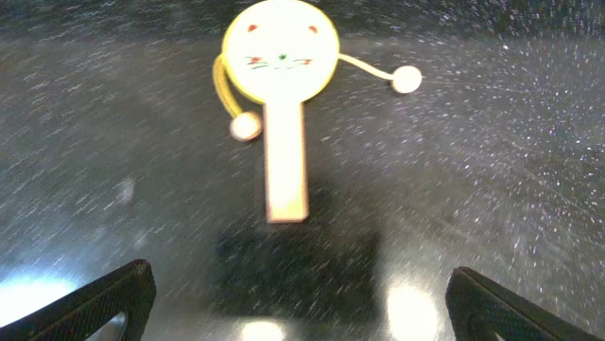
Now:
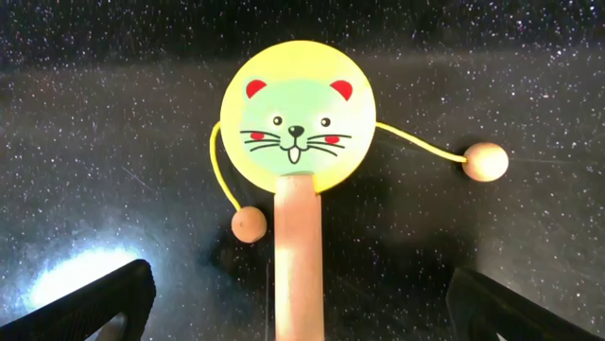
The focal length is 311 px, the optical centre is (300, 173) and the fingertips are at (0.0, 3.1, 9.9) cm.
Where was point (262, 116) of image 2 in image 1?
[258, 47]
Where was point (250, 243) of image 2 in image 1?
[244, 146]
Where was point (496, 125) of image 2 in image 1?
[413, 60]
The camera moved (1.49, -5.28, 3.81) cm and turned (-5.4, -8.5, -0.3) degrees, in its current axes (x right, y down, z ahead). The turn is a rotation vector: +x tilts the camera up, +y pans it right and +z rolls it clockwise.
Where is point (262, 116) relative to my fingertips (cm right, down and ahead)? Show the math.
Same point in image 1: (258, 47)
Lens distortion: small
Without the rotation = (258, 47) rotated by (5.4, 8.5, 0.3) degrees = (304, 13)
Disparity in y = 13 - 116 = -103 px
Pixels from centre = 13 - 173 = -160 px
Depth = (focal length * move down - pixels from centre * move ahead) / disparity = (311 * (-5.28) - (-160) * 3.81) / (-103) = (-1642.08 - (-609.6)) / (-103) = -1032.48 / (-103) = 10.0 cm
Right of the camera = (x - centre x) * depth / focal length = (262 - 300) * 10.0 / 311 = -1.2 cm
Down from the camera = (y - centre y) * depth / focal length = (116 - 173) * 10.0 / 311 = -1.8 cm
Offset = (right, down, depth) - fingertips = (-1.2, -1.8, 10.0) - (0.0, 3.1, 9.9) = (-1.2, -4.9, 0.1) cm
Between the fingers? no
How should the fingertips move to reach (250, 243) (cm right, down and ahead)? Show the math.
Same point in image 1: (244, 146)
Lens distortion: small
Without the rotation = (244, 146) rotated by (5.4, 8.5, 0.3) degrees = (291, 117)
Disparity in y = 117 - 243 = -126 px
Pixels from centre = 117 - 173 = -56 px
Depth = (focal length * move down - pixels from centre * move ahead) / disparity = (311 * (-5.28) - (-56) * 3.81) / (-126) = (-1642.08 - (-213.36)) / (-126) = -1428.72 / (-126) = 11.3 cm
Right of the camera = (x - centre x) * depth / focal length = (250 - 300) * 11.3 / 311 = -1.8 cm
Down from the camera = (y - centre y) * depth / focal length = (243 - 173) * 11.3 / 311 = 2.5 cm
Offset = (right, down, depth) - fingertips = (-1.8, 2.5, 11.3) - (0.0, 3.1, 9.9) = (-1.8, -0.6, 1.4) cm
Between the fingers? maybe
